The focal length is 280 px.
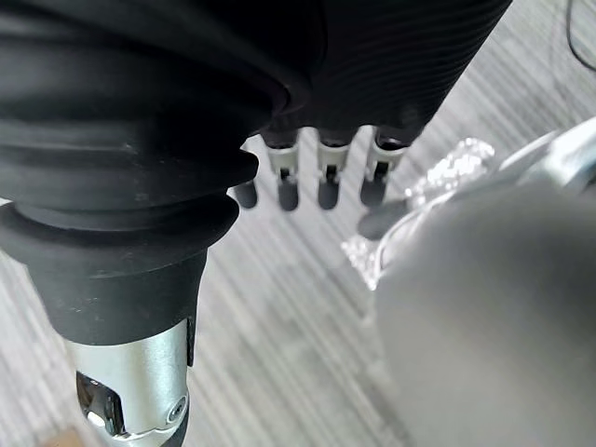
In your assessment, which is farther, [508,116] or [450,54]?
[508,116]

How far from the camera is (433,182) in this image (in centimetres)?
53.4

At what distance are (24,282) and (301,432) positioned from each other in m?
0.868

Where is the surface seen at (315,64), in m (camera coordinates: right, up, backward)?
(0.006, 0.043, -0.071)

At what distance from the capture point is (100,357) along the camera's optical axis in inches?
2.89

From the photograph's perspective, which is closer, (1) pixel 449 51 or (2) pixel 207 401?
(1) pixel 449 51

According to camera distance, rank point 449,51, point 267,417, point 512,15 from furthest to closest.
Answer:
point 267,417 > point 512,15 > point 449,51

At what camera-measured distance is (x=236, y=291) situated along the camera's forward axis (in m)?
0.649

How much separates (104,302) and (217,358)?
0.685 m

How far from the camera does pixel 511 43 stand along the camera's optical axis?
1.613 ft

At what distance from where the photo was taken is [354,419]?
592 mm

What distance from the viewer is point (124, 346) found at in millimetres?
75

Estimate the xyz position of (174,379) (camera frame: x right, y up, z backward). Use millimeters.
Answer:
(-37, -46, -90)

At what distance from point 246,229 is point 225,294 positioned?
162mm

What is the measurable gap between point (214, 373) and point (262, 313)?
8.08 inches

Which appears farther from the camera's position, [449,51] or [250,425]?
[250,425]

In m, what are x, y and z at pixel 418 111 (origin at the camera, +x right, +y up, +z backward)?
(0.045, 0.044, -0.100)

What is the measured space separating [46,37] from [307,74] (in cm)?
5.3

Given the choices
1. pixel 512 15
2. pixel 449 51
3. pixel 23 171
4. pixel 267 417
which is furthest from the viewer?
pixel 267 417

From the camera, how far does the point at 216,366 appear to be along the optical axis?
26.85 inches

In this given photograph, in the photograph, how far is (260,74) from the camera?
0.200ft

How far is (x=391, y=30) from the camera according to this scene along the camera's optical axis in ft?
0.209

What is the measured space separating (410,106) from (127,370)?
11.9 cm
